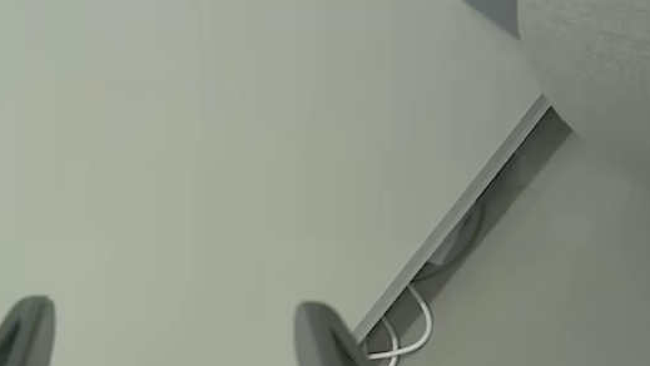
distance camera pixel [95, 69]
(1) 65 centimeters
(2) 100 centimeters
Answer:
1
quick q: pixel [218, 297] farther from cam than pixel [14, 199]?
(1) Yes
(2) No
Answer:
1
Camera distance of pixel [203, 339]?
(1) 80 centimeters
(2) 332 centimeters
(3) 163 centimeters
Answer:
1
